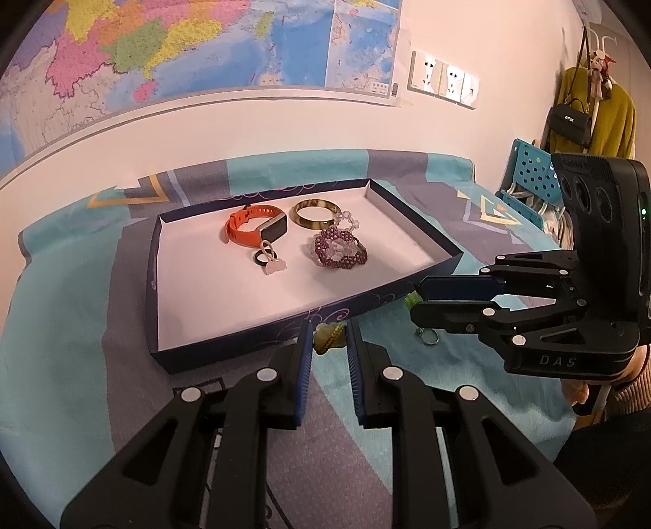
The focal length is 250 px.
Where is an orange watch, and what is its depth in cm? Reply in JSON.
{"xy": [274, 228], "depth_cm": 25.9}
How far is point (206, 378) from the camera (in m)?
0.15
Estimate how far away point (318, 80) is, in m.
0.32
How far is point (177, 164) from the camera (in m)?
0.31
